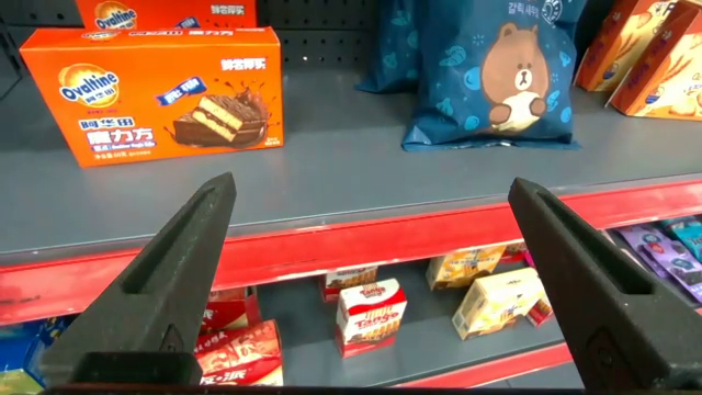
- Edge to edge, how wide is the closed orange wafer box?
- ~4.4 inches
